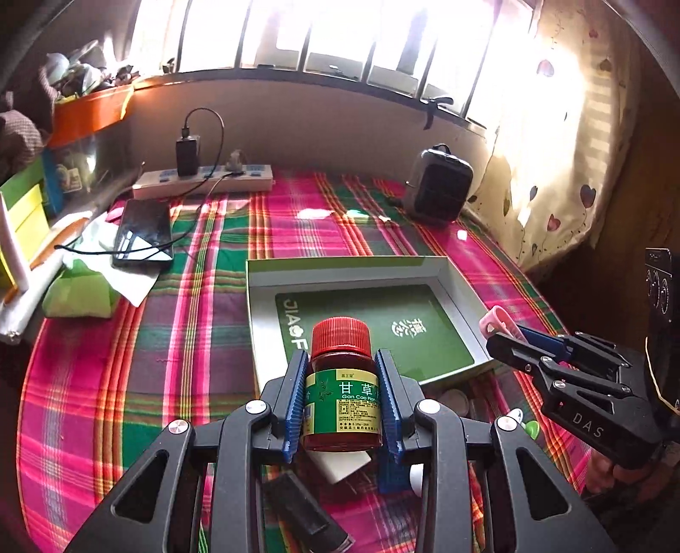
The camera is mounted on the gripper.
Input: Tell me how far into the scene the open white box at (263, 274) sits, measured from the camera. I need it in metres. Roughly is fine. Answer in JSON.
Output: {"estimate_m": 0.25}
Input: How far does pixel (401, 140) lie from the point of view of this shot? I need it in metres. Roughly is fine. Answer in JSON.
Output: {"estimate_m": 0.54}
Input: I need to know which of the brown medicine bottle at (344, 400) and the pink clip at (495, 319) is farther from the camera. Answer in JSON.
Output: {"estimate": "pink clip"}
Input: What's the length of the vector from the pink clip at (495, 319) to the open white box at (263, 274)? I need it in metres. Roughly is fine. Answer in JSON.
Output: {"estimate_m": 0.21}
